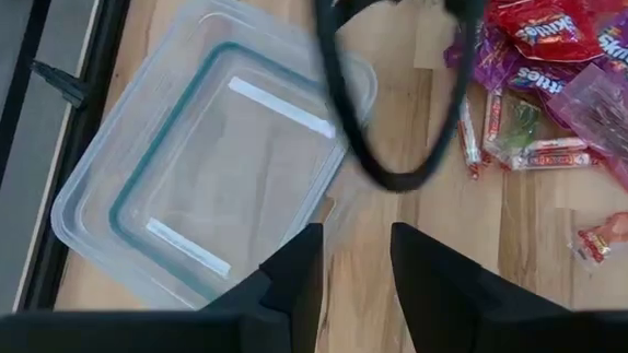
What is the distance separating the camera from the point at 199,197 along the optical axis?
35.8cm

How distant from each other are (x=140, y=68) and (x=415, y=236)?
1.311 ft

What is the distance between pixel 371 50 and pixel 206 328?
36.4cm

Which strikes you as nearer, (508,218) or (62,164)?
(508,218)

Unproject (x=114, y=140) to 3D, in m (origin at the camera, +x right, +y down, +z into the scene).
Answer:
(-0.213, -0.038, 0.385)

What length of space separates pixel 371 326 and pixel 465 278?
0.862 feet

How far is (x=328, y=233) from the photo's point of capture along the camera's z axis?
1.084 feet

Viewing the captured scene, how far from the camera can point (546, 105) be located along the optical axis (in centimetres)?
29.7

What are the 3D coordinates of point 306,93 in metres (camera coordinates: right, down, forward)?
(-0.007, -0.085, 0.362)

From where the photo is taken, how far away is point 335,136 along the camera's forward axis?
1.143ft

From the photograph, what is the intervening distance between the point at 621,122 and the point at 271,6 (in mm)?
355

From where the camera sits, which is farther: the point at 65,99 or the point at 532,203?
the point at 65,99

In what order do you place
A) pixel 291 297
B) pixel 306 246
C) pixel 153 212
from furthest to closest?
pixel 153 212, pixel 306 246, pixel 291 297

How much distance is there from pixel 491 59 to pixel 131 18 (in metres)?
0.39

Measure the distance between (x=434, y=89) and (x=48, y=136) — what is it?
405 millimetres

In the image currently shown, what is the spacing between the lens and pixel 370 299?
311 millimetres

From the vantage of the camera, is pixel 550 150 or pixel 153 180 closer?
pixel 550 150

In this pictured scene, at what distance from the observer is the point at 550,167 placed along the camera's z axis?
0.30m

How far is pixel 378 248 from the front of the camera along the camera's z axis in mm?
319

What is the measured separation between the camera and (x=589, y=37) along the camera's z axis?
0.30 metres

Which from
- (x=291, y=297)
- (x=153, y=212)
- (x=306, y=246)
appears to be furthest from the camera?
(x=153, y=212)

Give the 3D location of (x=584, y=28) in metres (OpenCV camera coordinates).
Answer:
(0.241, -0.131, 0.302)

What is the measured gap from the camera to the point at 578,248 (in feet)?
0.95
